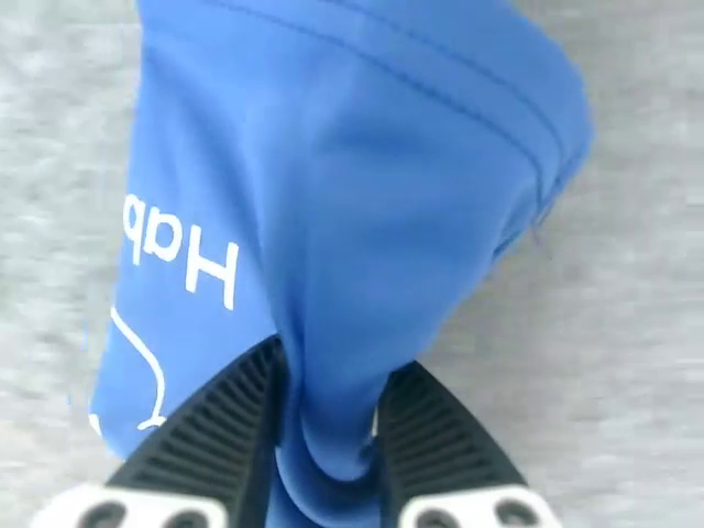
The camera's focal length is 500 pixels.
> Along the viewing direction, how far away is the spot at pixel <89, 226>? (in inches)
6.9 in
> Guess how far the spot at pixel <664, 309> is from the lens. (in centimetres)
18.0 cm
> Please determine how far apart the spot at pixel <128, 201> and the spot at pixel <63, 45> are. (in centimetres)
5.1 cm
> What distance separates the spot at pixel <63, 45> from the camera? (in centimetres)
15.7 cm
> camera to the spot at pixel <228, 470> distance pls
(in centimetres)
8.4 cm
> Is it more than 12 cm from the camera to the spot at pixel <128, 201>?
yes
